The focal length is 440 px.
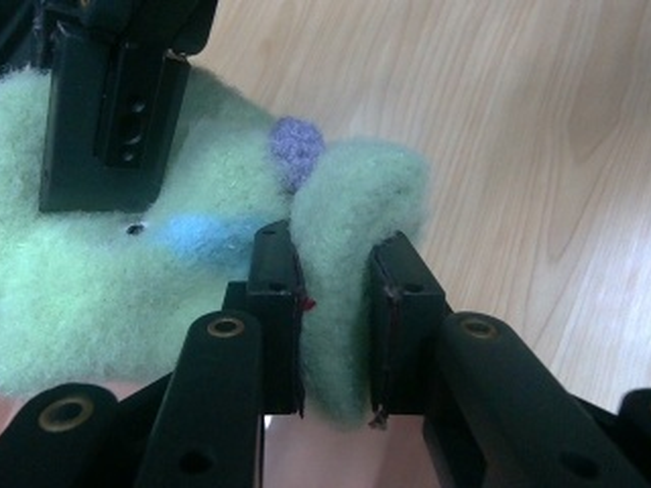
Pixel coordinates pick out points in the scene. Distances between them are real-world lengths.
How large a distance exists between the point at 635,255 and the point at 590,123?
0.08 meters

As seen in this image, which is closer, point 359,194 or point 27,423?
point 27,423

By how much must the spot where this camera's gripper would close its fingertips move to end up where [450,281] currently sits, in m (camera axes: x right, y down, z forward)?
(0.066, 0.012, 0.124)

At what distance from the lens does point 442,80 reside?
0.29 metres

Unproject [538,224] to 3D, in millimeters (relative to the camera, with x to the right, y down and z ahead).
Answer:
(109, -10, 239)

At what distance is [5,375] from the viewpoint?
3.50 inches

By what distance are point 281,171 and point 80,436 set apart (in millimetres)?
64

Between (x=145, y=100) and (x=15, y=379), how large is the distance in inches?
2.61

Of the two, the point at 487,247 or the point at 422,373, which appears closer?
the point at 422,373

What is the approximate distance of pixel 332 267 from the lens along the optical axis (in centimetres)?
8.1

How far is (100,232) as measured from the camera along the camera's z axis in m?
0.10

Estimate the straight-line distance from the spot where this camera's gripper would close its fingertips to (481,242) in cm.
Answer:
15.3

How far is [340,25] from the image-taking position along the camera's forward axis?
12.76 inches

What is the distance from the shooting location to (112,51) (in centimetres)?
8.0

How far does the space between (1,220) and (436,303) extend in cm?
9.1

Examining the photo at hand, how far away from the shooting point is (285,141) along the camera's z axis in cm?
9.5

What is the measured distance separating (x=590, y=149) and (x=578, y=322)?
95 mm

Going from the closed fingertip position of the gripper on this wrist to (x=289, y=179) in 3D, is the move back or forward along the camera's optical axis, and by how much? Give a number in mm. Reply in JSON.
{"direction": "back", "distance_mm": 19}

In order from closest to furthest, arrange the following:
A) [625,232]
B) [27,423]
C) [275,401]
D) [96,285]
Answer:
[27,423] < [275,401] < [96,285] < [625,232]

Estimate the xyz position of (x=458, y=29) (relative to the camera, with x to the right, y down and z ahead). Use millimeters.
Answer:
(86, -141, 297)

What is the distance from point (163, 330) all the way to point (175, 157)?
0.04 m

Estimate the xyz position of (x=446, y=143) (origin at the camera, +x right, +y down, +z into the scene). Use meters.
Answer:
(0.071, -0.060, 0.269)

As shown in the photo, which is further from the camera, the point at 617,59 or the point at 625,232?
the point at 617,59

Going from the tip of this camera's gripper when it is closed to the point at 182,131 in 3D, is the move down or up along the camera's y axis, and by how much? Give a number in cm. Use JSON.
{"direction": "up", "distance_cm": 3.6}

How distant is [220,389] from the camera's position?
51 mm

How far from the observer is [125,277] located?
96 mm

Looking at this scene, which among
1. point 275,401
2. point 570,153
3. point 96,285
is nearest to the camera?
point 275,401
